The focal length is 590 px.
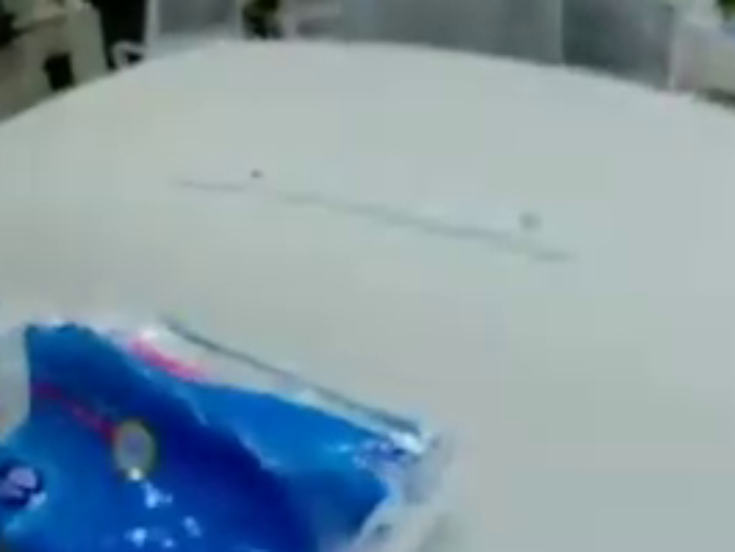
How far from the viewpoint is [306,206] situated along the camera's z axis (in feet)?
1.25

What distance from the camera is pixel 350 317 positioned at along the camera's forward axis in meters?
0.28

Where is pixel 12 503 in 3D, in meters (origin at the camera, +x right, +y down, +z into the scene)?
(-0.107, 0.066, 0.145)

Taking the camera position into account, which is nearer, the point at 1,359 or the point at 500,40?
the point at 1,359

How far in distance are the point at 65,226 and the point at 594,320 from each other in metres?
0.34

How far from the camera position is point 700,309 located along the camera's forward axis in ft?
0.95

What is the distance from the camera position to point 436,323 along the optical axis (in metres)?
0.27

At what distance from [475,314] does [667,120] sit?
0.50 metres

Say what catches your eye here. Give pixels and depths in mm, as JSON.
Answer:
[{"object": "white table", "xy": [708, 378], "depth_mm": 243}]

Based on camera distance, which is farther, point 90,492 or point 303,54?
point 303,54

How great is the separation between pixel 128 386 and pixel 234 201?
0.25 meters

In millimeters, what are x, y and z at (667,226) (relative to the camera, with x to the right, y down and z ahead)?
(210, -43, 375)

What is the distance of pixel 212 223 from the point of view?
14.29 inches

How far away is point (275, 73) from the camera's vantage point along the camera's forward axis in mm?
745

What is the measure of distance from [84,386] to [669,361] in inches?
9.74

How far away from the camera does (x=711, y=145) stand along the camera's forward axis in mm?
558

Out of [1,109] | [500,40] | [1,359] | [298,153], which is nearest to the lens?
[1,359]

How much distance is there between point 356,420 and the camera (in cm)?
16.1
